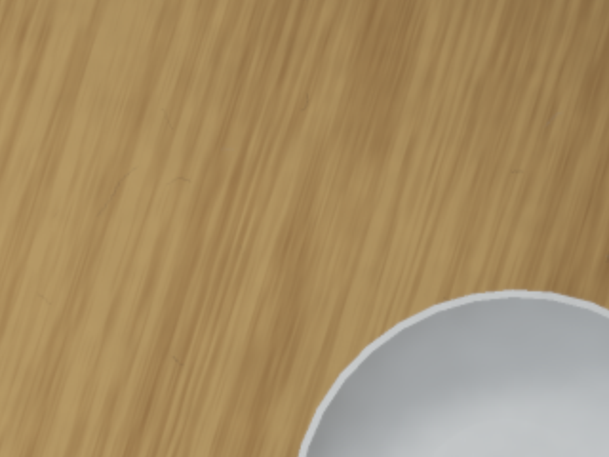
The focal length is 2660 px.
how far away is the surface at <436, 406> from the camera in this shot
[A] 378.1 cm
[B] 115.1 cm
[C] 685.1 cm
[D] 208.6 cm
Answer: [B] 115.1 cm
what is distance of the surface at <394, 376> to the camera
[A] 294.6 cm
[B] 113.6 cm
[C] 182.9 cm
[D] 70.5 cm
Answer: [B] 113.6 cm
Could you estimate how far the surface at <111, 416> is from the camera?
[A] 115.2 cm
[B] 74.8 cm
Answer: [A] 115.2 cm
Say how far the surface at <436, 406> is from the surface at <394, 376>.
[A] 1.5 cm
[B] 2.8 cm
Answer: [B] 2.8 cm
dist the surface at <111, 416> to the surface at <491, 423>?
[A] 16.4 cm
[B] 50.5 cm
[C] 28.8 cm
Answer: [A] 16.4 cm
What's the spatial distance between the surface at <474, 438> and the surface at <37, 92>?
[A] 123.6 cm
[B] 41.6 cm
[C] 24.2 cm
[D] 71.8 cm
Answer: [C] 24.2 cm
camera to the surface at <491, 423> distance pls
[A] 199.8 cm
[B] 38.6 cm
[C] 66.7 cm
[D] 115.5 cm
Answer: [D] 115.5 cm
